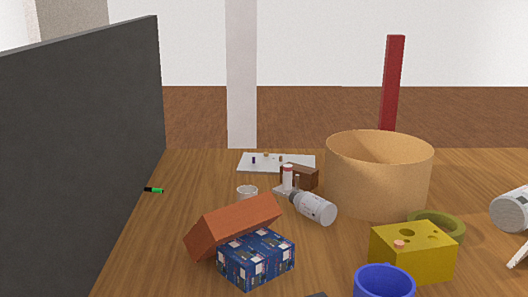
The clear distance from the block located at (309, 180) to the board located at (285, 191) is 0.5 inches.
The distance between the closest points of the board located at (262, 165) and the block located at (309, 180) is 0.4 inches.
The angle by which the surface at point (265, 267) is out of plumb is 0°.
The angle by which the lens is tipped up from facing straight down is 70°.
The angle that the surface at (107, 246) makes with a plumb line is 0°.
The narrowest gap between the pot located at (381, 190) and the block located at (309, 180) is 0.8 inches.
